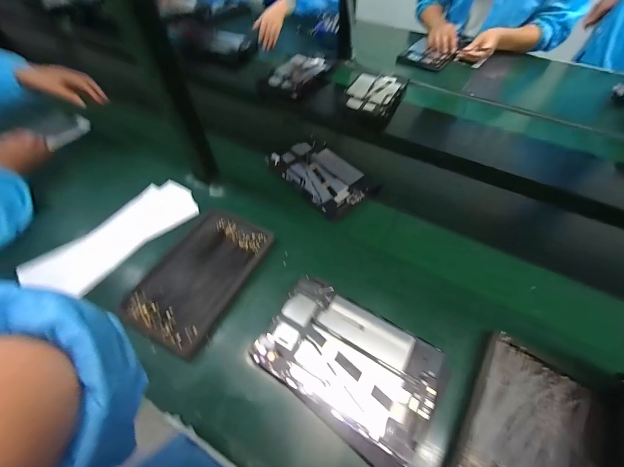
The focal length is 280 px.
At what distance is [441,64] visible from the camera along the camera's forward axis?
91.3 cm

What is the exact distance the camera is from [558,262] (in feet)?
3.00

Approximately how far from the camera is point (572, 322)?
42.1 centimetres

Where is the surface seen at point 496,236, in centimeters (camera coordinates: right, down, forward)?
(71.5, 1.2, 107.1)

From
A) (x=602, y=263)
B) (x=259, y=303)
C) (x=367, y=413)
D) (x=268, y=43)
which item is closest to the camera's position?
(x=367, y=413)

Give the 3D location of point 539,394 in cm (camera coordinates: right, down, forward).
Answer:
(30.6, 21.7, 37.1)

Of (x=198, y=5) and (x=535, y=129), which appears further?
(x=535, y=129)

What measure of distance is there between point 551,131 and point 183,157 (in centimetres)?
141.4

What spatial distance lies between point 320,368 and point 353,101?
0.68 m

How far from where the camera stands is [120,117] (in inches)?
24.38

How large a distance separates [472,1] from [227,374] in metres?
1.36

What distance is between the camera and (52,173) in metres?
0.58

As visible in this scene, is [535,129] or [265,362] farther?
[535,129]

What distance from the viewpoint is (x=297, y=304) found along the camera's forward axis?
0.43m

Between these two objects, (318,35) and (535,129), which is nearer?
(318,35)

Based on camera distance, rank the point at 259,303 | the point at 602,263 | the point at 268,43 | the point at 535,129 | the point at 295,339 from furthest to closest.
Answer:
the point at 535,129, the point at 268,43, the point at 602,263, the point at 259,303, the point at 295,339

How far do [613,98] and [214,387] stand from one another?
1.26 metres

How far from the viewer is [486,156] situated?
1.41 meters

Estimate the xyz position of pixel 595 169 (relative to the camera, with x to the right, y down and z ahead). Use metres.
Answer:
(1.040, -0.233, 1.012)

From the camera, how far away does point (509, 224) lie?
3.383ft

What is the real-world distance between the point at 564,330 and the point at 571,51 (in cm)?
141.3

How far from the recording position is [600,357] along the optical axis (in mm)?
375

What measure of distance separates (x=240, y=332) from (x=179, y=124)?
376 mm
